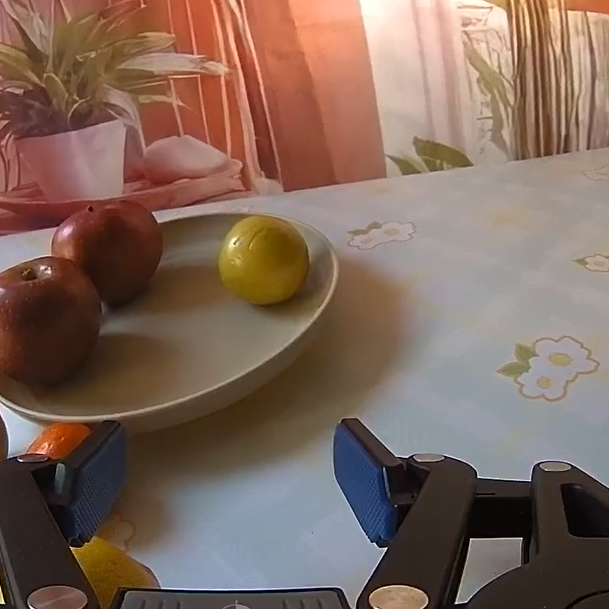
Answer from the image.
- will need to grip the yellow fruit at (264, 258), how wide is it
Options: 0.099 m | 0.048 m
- 0.048 m
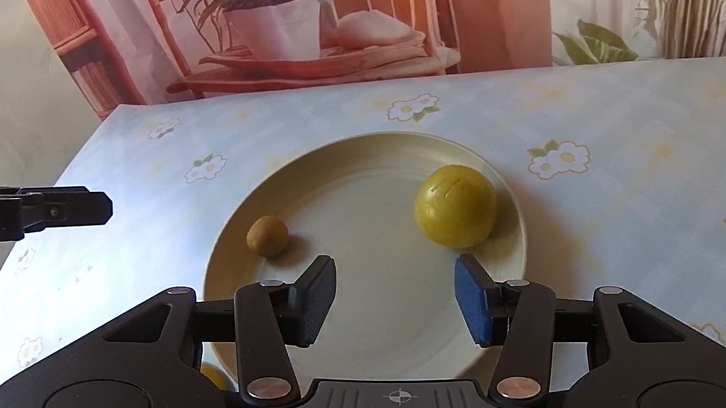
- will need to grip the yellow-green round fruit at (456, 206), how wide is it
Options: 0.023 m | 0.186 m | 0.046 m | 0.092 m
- 0.046 m
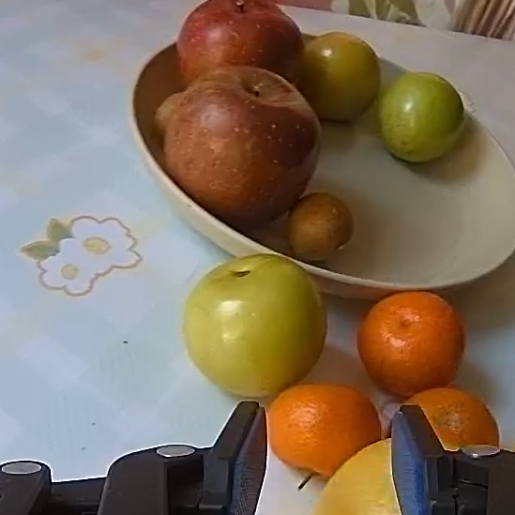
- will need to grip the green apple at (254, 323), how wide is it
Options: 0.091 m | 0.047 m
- 0.047 m
